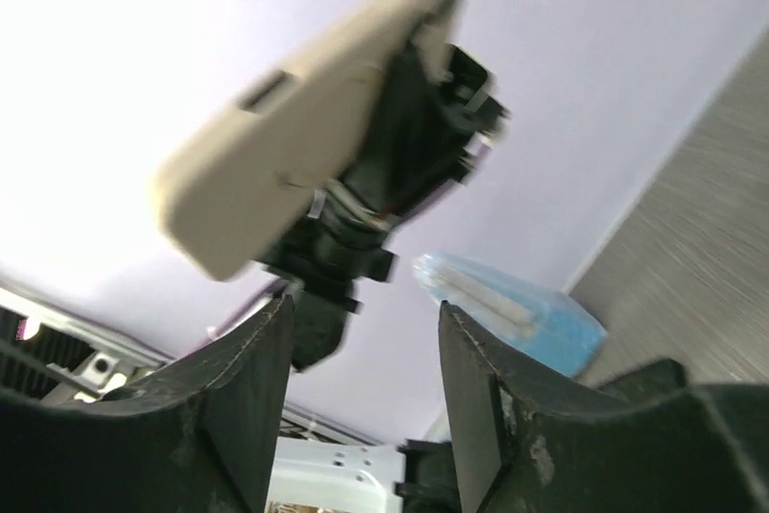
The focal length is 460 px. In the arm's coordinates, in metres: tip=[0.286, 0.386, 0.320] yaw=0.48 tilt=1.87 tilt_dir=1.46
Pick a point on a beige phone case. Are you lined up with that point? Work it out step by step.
Beige phone case: at (233, 186)
Where the gripper would land if lowered vertically: (363, 310)
Error right in the picture ~ 0.015 m (measured parallel to the ground, though from here the point appears left of the landing spot)
Error up in the picture ~ 0.005 m
Picture right, in the arm's axes = (cos(yaw), sin(yaw)) = (cos(0.48), sin(0.48)) = (0.887, 0.462)
Picture up, in the arm's axes = (-sin(yaw), cos(yaw)) = (-0.462, 0.887)
Move = error right * picture right + error up * picture up = 0.015 * (0.887, 0.462) + 0.005 * (-0.462, 0.887) = (0.011, 0.011) m
New position = tip + move = (0.286, 0.386) + (0.011, 0.011) = (0.297, 0.397) m
Length of the move = sqrt(0.011**2 + 0.011**2) = 0.016 m
Lined up (within 0.02 m)? 0.016 < 0.02, so yes
